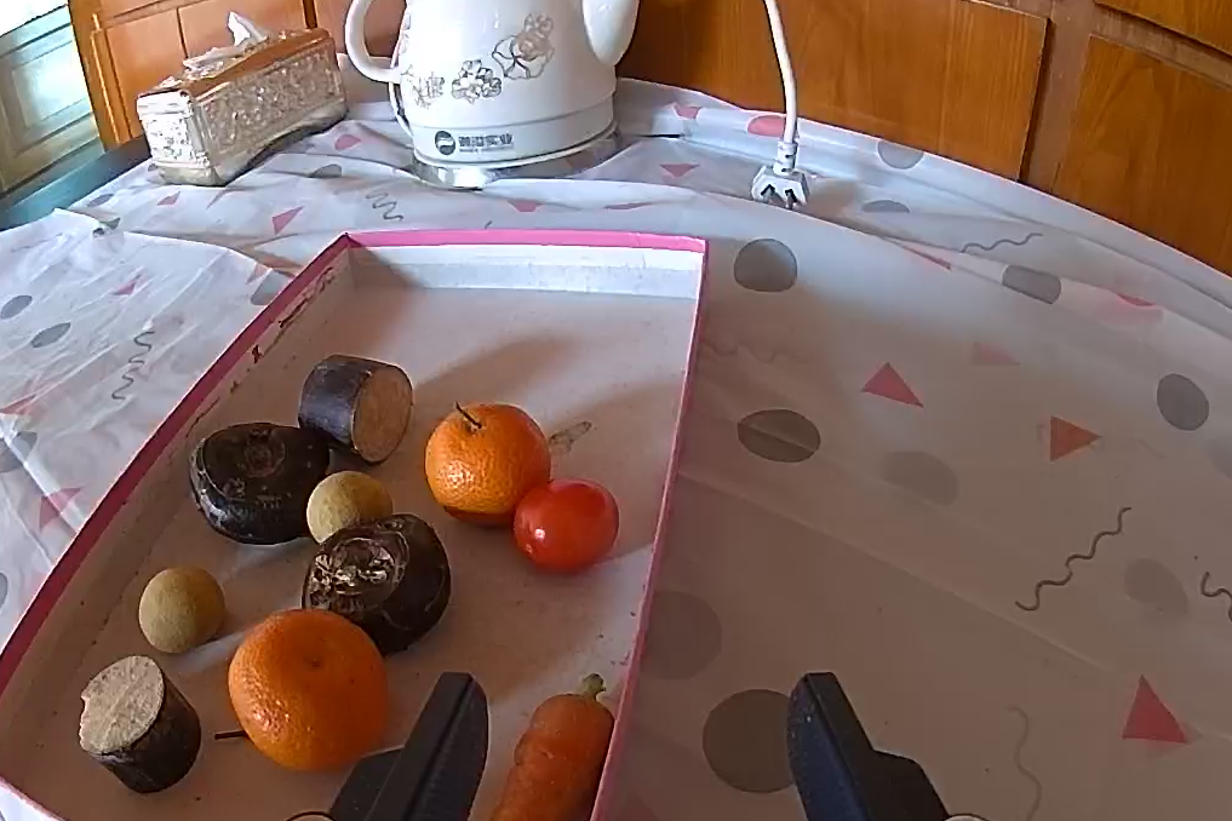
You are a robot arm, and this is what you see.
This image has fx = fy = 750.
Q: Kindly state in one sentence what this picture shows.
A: The picture shows an assortment of fruit, vegetables and other small items in a shallow box on a cloth-covered table, with a kettle and a tissue box behind it and a gripper in the foreground.
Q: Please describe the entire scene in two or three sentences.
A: A shallow white box with a pink rim rests on a table covered by a patterned tablecloth and holds two orange citrus fruits, a red tomato, a carrot, two small tan round items, two dark rounded items and two short dark cylindrical pieces with pale cut ends. Behind the box stand a white kettle with a floral design and an ornate tissue box, with a white power plug lying to the right of the kettle. Two dark gripper fingers extend into view from the bottom, and wooden panelling forms the background.
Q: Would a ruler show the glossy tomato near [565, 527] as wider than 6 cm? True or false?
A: false
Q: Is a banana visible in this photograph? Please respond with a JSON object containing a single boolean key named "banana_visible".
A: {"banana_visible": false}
